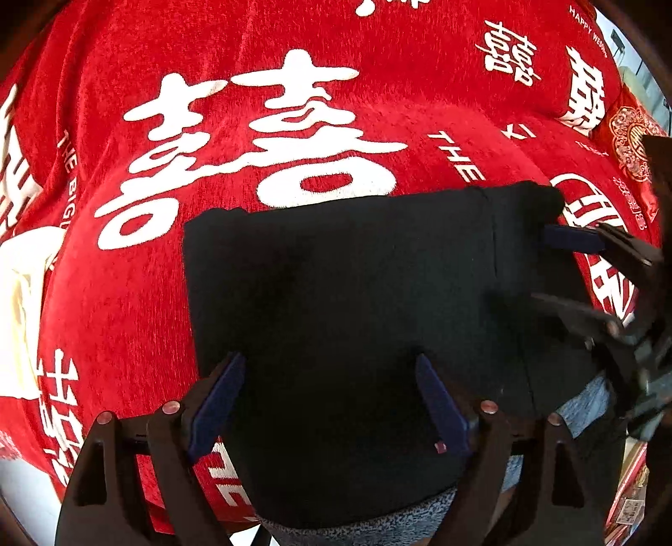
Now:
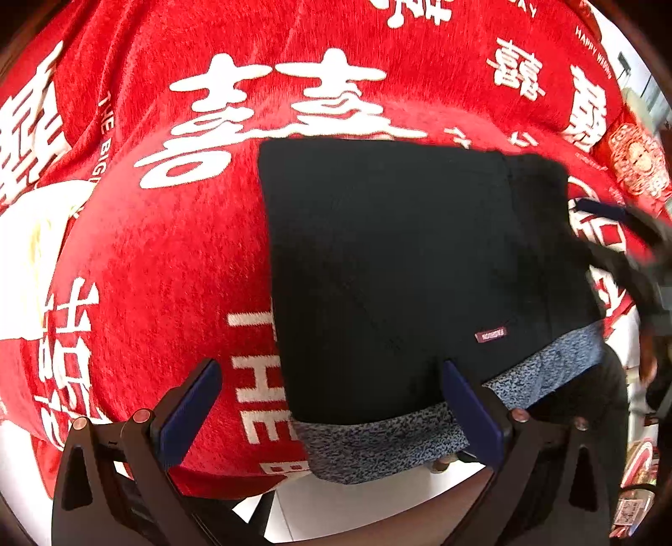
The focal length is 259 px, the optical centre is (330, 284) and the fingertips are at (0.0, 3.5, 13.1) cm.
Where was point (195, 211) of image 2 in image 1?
[146, 284]
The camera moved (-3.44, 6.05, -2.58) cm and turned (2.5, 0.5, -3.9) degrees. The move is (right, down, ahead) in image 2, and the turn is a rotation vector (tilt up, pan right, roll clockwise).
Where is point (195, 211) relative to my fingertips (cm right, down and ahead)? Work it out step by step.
Same point in image 1: (146, 284)
Lens distortion: too large to triangulate
Estimated depth ≈ 19.8 cm
Right of the camera ≈ -11.8 cm
Down from the camera ≈ -6.4 cm
From the fingertips = (right, down, depth) - fingertips = (-11.8, -6.4, 19.8) - (0.0, 3.5, 13.1) = (-11.8, -9.9, 6.7) cm
Between the fingers? no
